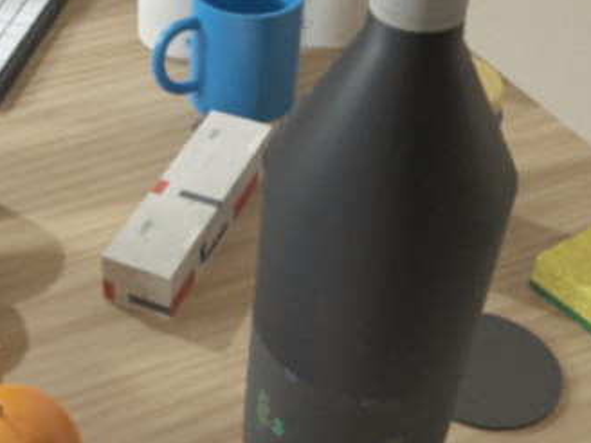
What's the straight distance from pixel column 215, row 108 over to pixel column 462, row 400 in centimeters? Tell me briefly.
roughly 29.9 cm
What depth does the camera see pixel column 312, row 276 at in centimeters? Tell me briefly.
Close to 37.4 cm.
what's the real distance pixel column 312, row 276 to pixel column 539, row 343
Measure in centimeters. Tell me briefly.
About 30.8 cm.
